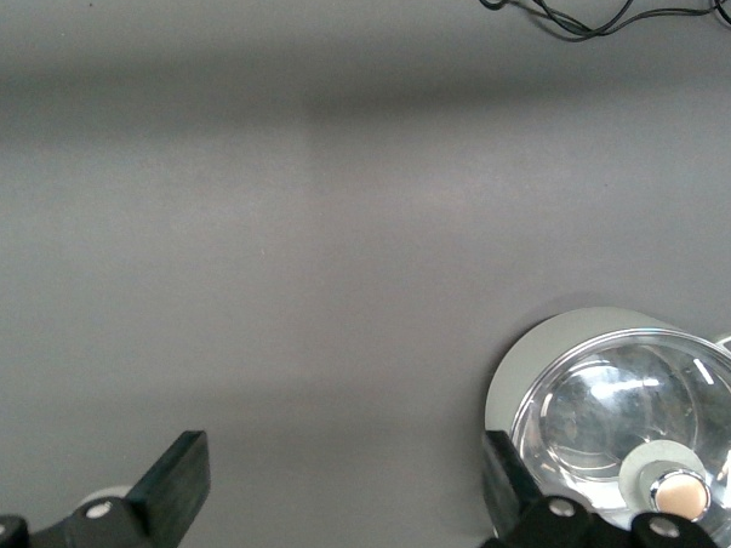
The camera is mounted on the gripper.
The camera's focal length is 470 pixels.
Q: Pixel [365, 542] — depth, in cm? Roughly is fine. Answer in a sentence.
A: As far as I can tell, pixel [365, 542] is 58 cm from the camera.
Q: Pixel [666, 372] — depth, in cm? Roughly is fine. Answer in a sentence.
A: As far as I can tell, pixel [666, 372] is 49 cm from the camera.
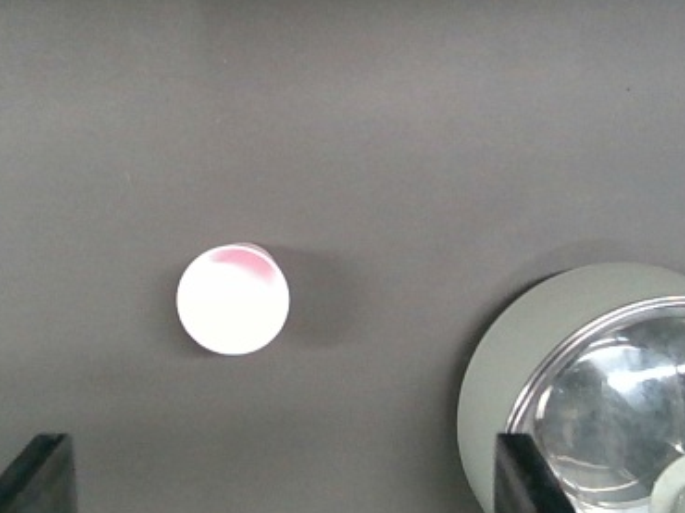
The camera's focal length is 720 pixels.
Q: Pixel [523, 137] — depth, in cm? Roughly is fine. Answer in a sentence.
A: As far as I can tell, pixel [523, 137] is 58 cm from the camera.
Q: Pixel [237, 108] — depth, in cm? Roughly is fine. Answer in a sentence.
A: As far as I can tell, pixel [237, 108] is 56 cm from the camera.
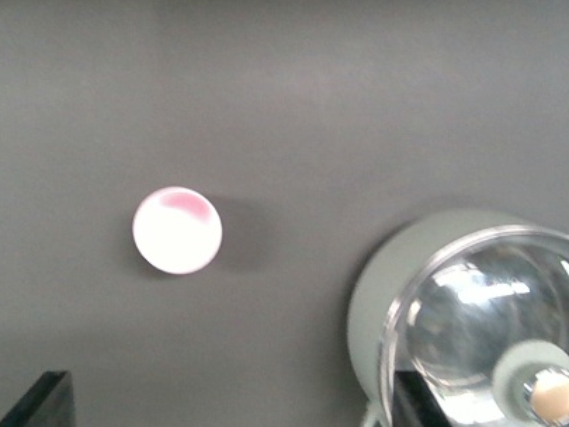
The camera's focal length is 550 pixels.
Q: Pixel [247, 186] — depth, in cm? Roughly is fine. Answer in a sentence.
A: As far as I can tell, pixel [247, 186] is 58 cm from the camera.
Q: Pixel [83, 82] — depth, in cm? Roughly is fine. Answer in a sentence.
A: As far as I can tell, pixel [83, 82] is 55 cm from the camera.
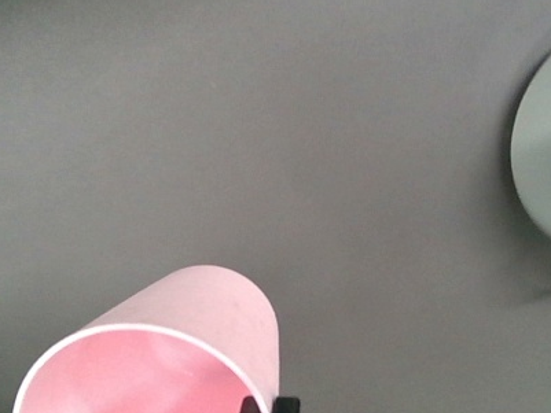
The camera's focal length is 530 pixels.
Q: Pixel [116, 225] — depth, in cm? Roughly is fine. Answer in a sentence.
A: As far as I can tell, pixel [116, 225] is 61 cm from the camera.
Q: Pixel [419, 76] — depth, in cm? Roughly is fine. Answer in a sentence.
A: As far as I can tell, pixel [419, 76] is 55 cm from the camera.
